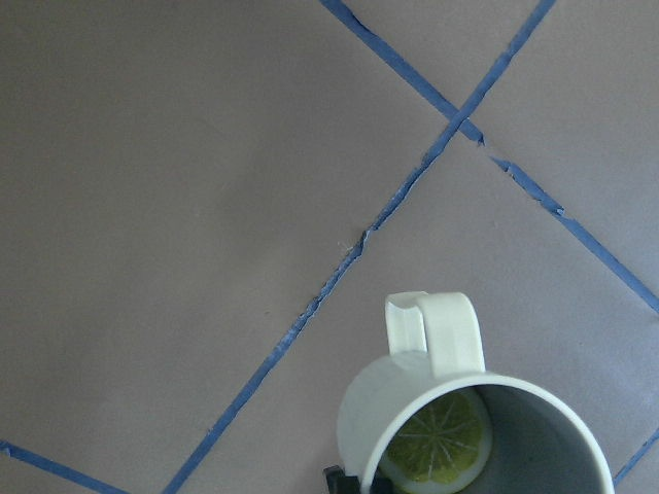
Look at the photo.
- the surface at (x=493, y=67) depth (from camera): 35.2cm
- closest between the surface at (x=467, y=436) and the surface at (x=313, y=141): The surface at (x=467, y=436)
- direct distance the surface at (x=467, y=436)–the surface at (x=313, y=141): 21.9cm
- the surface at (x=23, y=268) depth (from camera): 32.3cm
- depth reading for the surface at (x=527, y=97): 36.3cm
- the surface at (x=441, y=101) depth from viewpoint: 35.0cm
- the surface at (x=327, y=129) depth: 33.9cm
